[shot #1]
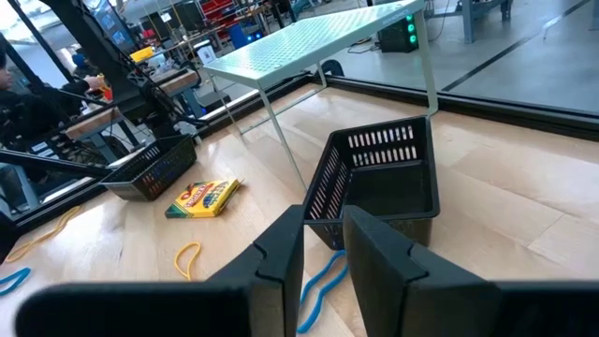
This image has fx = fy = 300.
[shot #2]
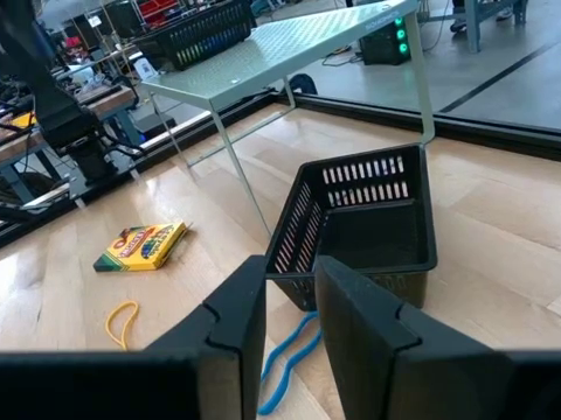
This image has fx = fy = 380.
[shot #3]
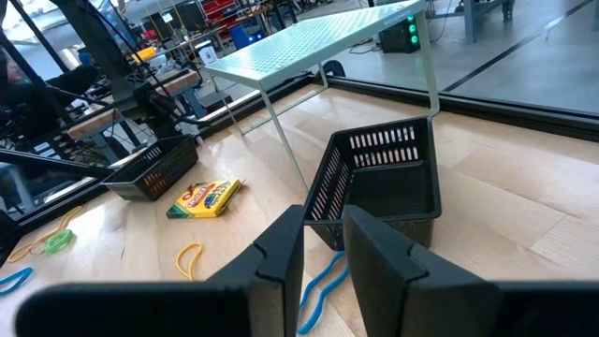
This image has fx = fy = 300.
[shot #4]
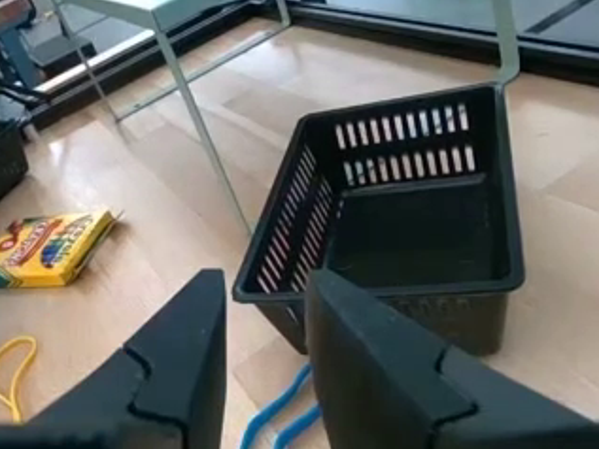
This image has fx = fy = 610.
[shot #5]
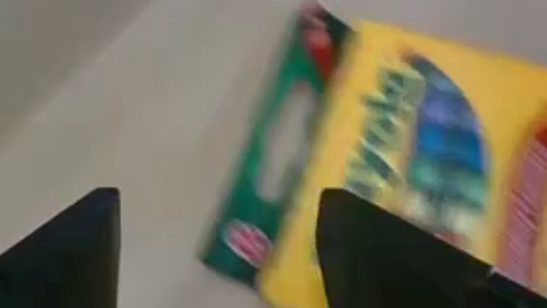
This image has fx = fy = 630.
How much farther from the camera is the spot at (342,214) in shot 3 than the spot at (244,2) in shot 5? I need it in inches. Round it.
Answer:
6 inches.
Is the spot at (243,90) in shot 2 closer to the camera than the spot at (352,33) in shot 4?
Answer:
Yes.
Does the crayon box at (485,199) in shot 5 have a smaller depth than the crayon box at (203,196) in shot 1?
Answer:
Yes.
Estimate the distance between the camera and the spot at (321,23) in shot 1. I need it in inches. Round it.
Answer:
Approx. 18 inches.
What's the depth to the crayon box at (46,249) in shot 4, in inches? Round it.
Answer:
Approx. 17 inches.
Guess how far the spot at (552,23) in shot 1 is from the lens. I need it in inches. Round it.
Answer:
Approx. 104 inches.
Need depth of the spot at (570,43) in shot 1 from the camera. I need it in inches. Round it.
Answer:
Approx. 88 inches.
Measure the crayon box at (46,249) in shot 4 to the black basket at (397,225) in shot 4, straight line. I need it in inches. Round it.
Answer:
Approx. 10 inches.
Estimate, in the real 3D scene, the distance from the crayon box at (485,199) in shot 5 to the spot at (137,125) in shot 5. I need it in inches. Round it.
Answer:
Approx. 3 inches.
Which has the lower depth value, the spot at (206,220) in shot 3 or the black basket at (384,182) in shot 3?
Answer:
The black basket at (384,182) in shot 3.
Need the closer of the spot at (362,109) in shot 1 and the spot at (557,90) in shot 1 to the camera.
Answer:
The spot at (362,109) in shot 1.
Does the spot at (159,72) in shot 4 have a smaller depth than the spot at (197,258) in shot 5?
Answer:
No.
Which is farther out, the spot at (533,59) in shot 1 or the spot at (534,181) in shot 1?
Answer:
The spot at (533,59) in shot 1.
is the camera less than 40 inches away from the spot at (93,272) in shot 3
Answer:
Yes.
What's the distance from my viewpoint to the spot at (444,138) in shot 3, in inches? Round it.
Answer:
Approx. 15 inches.
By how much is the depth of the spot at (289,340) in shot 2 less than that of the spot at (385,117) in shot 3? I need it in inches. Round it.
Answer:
8 inches.
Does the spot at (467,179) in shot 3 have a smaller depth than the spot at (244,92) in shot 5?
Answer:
No.
